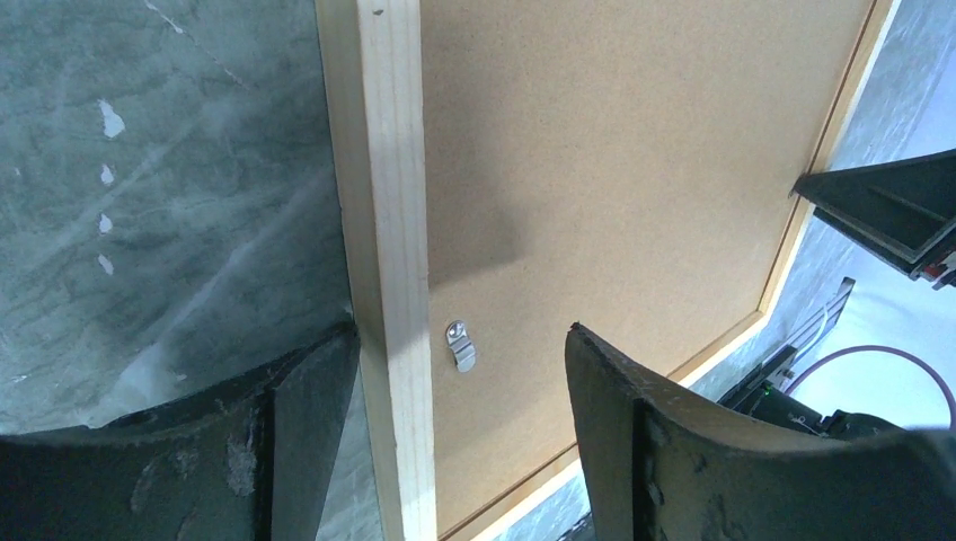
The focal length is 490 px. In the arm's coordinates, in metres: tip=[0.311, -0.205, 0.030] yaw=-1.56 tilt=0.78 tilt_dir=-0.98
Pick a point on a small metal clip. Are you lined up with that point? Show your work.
Small metal clip: at (459, 343)
Where the gripper would land, going straight down: (429, 310)
Gap right in the image ~ 0.012 m
Gap up in the image ~ -0.019 m
Image right, in the arm's axes = (cos(yaw), sin(yaw)) = (cos(-1.56), sin(-1.56)) = (0.011, -1.000)
Image up, in the arm's axes = (-sin(yaw), cos(yaw)) = (1.000, 0.011)
Move = gap right * image right + gap up * image up = 0.012 * (0.011, -1.000) + (-0.019) * (1.000, 0.011) = (-0.019, -0.012) m
New position = tip + move = (0.311, -0.205) + (-0.019, -0.012) = (0.292, -0.217) m
Length of the move = sqrt((-0.019)**2 + (-0.012)**2) = 0.022 m
Lined up (within 0.02 m)? 0.022 >= 0.02, so no
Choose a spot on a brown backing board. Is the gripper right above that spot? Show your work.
Brown backing board: at (626, 115)
Where the gripper would land, going straight down: (429, 310)
Gap right in the image ~ 0.087 m
Gap up in the image ~ 0.053 m
Image right, in the arm's axes = (cos(yaw), sin(yaw)) = (cos(-1.56), sin(-1.56)) = (0.011, -1.000)
Image up, in the arm's axes = (-sin(yaw), cos(yaw)) = (1.000, 0.011)
Move = gap right * image right + gap up * image up = 0.087 * (0.011, -1.000) + 0.053 * (1.000, 0.011) = (0.054, -0.086) m
New position = tip + move = (0.311, -0.205) + (0.054, -0.086) = (0.365, -0.291) m
Length of the move = sqrt(0.054**2 + (-0.086)**2) = 0.102 m
Lined up (within 0.02 m)? 0.102 >= 0.02, so no
